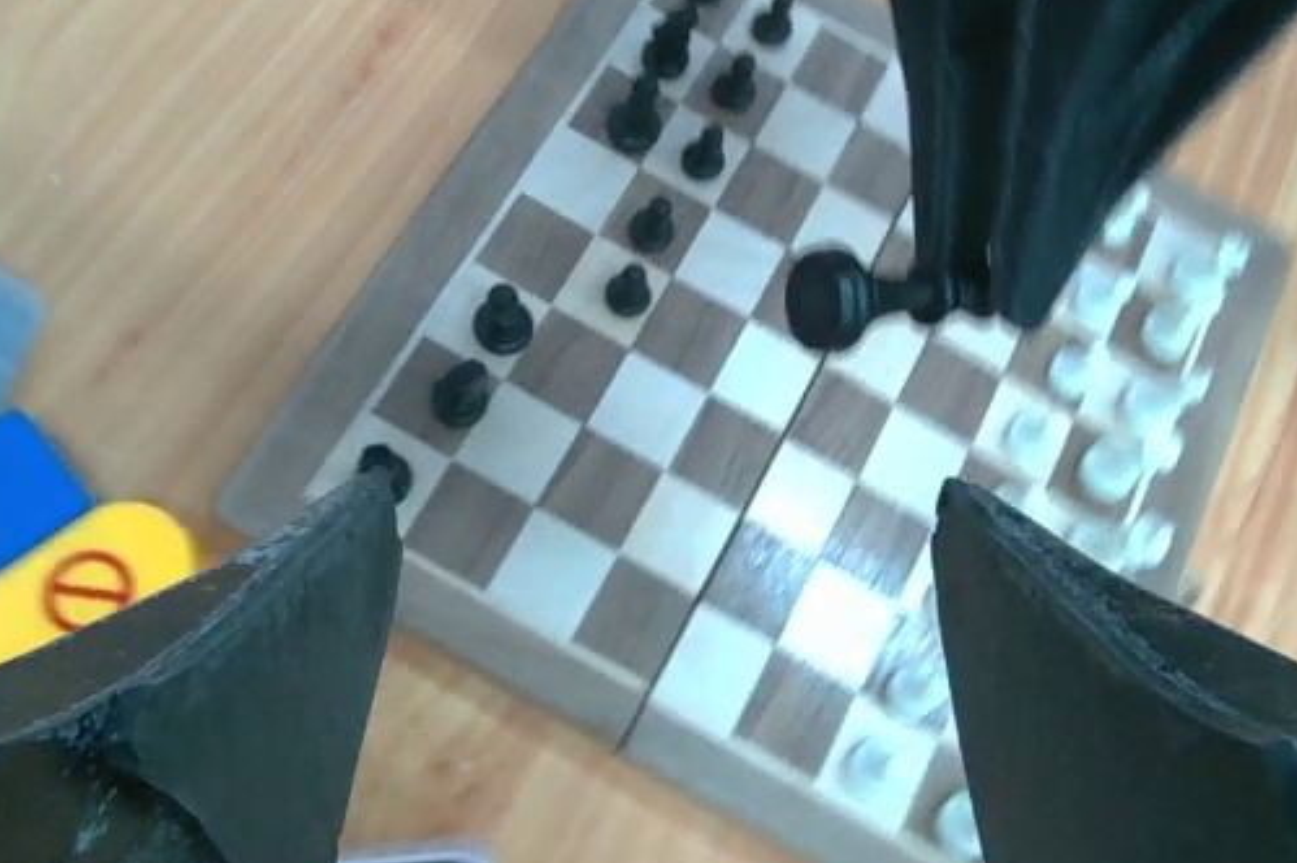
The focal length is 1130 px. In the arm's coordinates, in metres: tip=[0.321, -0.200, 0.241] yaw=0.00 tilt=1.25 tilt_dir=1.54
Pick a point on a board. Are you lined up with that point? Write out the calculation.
Board: at (669, 523)
Spot straight below the gripper: (596, 663)
Gap right in the image: about 0.022 m
Gap up in the image: about 0.043 m
Image right, in the arm's axes = (cos(yaw), sin(yaw)) = (cos(0.00), sin(0.00)) = (1.000, 0.000)
Image up, in the arm's axes = (-sin(yaw), cos(yaw)) = (0.000, 1.000)
Move = gap right * image right + gap up * image up = 0.022 * (1.000, 0.000) + 0.043 * (0.000, 1.000) = (0.022, 0.043) m
Target = tip + move = (0.321, -0.200) + (0.022, 0.043) = (0.343, -0.157) m
Length of the move = sqrt(0.022^2 + 0.043^2) = 0.048 m
Lined up (within 0.02 m)? 0.048 >= 0.02, so no
